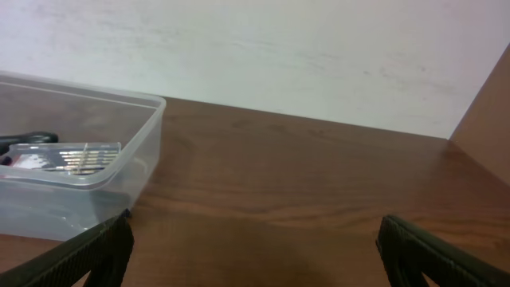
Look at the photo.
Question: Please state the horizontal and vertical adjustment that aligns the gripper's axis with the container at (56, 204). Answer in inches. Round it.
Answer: left: 7 in / down: 3 in

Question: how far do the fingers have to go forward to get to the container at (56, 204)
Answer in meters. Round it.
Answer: 0.11 m

